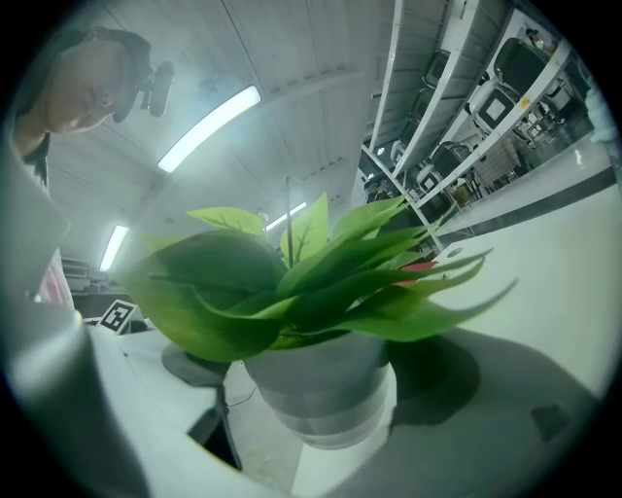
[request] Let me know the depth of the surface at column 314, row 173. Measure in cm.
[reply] 305.2 centimetres.
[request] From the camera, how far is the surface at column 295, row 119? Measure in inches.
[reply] 65.6 inches.
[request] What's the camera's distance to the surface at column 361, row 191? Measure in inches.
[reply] 187.2 inches.
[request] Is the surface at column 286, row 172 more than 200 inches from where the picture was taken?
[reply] Nope.
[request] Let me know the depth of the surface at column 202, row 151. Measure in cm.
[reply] 136.8 centimetres.
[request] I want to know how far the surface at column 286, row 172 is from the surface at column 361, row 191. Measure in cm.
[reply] 313.2 centimetres.
